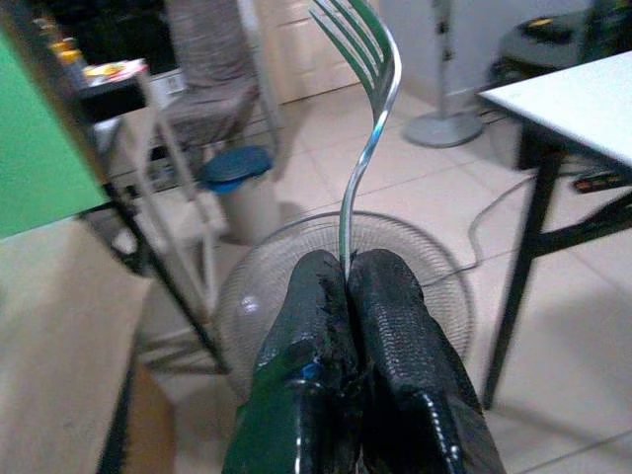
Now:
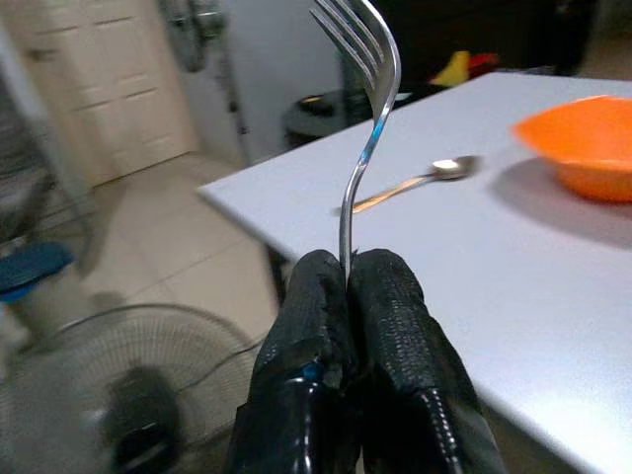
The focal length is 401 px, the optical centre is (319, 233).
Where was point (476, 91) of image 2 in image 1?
out of view
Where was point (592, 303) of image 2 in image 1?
out of view
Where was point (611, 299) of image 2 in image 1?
out of view
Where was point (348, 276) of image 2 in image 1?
on the gripper
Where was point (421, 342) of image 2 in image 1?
on the gripper
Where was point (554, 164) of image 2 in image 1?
out of view
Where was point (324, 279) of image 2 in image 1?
on the gripper
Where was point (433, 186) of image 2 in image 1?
out of view
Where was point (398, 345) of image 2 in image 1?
on the gripper
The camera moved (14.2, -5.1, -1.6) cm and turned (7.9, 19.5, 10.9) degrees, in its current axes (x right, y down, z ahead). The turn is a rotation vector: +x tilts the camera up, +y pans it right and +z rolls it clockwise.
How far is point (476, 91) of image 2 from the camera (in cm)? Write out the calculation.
Same point in image 1: out of view, so can't triangulate
Depth ≈ 78.5 cm
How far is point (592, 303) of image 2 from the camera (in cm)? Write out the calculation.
Same point in image 1: out of view, so can't triangulate
Depth ≈ 27.8 cm
